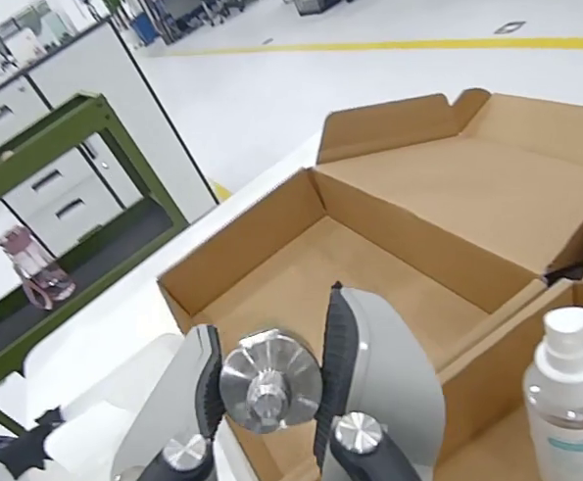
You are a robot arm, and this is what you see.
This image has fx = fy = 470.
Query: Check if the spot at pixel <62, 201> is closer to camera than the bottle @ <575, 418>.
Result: no
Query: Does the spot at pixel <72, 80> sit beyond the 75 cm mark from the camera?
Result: yes
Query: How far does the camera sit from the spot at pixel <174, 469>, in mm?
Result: 78 mm
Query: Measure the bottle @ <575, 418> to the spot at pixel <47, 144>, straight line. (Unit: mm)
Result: 1011 mm
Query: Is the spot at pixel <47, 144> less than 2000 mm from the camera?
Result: yes
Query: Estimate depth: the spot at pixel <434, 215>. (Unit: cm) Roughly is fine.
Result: 38 cm
